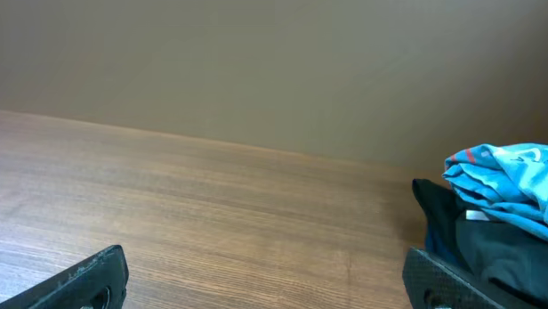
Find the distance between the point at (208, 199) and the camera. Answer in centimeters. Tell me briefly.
Relative to the camera, the point at (208, 199) sits at a depth of 43.9 cm.

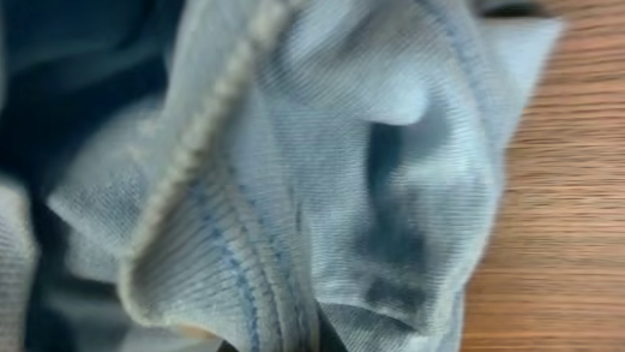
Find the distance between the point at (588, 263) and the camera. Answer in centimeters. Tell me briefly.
Relative to the camera, the point at (588, 263) sits at a depth of 13.6 cm.

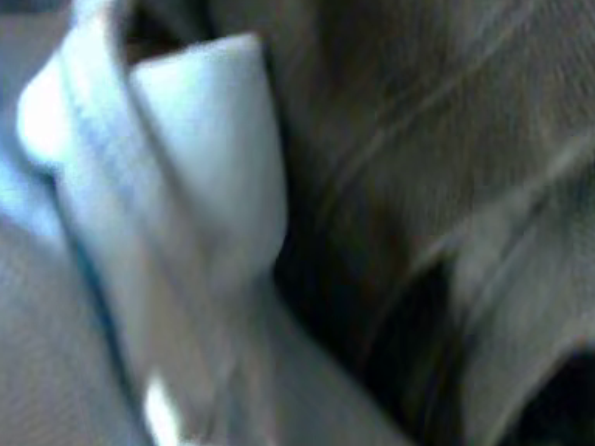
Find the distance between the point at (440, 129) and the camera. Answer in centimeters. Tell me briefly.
Relative to the camera, the point at (440, 129) sits at a depth of 7.5 cm.

